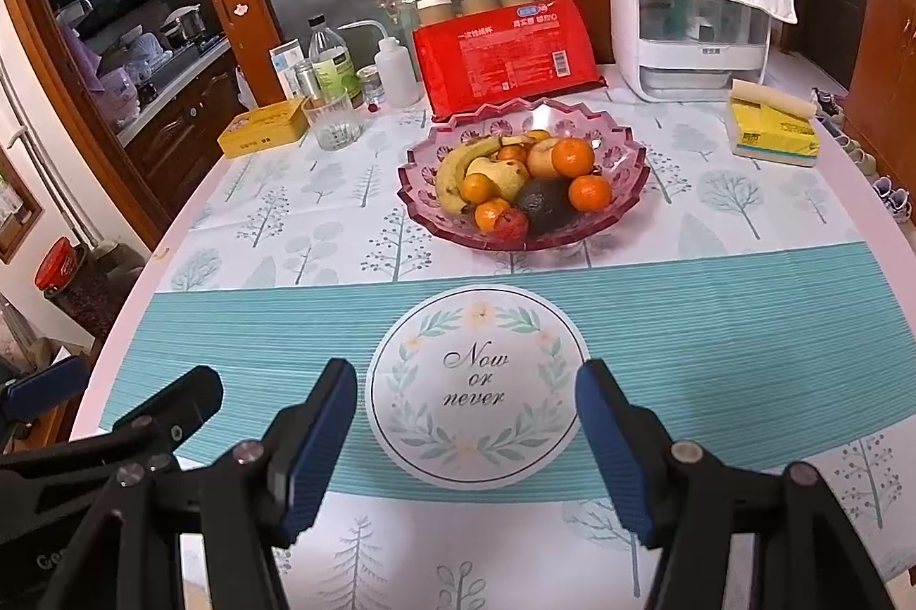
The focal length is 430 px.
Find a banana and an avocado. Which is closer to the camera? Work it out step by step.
Banana: at (454, 167), depth: about 48.6 cm
Avocado: at (543, 199), depth: about 43.9 cm
Depths: 43.9 < 48.6
Closer: avocado
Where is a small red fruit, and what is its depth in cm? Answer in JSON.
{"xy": [512, 224], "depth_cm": 41.6}
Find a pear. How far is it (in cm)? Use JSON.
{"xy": [508, 174], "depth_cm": 46.4}
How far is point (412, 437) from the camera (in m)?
0.342
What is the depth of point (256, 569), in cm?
5.1
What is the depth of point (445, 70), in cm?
61.7
